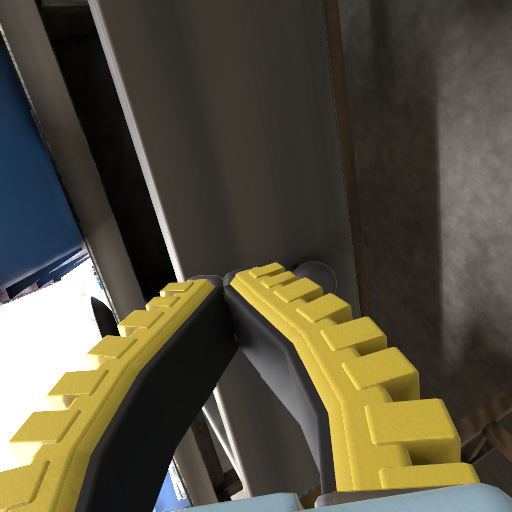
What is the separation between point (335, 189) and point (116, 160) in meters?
0.428

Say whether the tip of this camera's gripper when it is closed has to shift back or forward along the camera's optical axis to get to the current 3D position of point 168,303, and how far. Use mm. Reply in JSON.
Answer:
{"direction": "back", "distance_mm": 19}

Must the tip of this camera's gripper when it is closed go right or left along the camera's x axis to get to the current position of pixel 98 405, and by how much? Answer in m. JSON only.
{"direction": "left", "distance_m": 0.025}

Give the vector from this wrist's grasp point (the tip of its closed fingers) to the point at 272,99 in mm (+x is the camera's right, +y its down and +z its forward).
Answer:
(16, -89, 42)

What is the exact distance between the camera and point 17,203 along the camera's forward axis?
35.6 centimetres

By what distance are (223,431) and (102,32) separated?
0.903ft

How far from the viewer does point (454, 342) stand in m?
1.052

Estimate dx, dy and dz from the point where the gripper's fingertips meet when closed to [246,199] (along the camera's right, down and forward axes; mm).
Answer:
(4, -45, 50)

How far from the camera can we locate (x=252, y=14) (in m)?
0.167

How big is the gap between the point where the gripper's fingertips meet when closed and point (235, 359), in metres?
0.080

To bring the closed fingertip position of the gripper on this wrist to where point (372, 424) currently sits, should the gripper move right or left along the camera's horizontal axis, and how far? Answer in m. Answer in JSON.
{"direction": "right", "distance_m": 0.028}

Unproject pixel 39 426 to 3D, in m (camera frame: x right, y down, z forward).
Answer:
(-0.044, 0.035, 0.082)

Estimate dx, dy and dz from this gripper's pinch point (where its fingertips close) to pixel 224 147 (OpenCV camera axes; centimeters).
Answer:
(-0.6, -6.7, 3.8)

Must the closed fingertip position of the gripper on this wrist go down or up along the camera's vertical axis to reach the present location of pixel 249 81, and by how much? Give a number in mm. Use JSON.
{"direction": "up", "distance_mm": 94}

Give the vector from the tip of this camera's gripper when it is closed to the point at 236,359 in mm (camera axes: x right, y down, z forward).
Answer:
(-2, 36, 72)

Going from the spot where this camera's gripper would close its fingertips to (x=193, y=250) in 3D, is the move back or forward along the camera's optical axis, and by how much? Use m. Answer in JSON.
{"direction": "forward", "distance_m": 0.045}

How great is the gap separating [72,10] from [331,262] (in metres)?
0.354

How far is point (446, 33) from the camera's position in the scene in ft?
2.543

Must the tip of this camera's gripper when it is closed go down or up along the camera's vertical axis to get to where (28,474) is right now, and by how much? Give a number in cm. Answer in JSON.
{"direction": "down", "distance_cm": 2.0}

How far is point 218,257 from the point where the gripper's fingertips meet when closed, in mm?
55
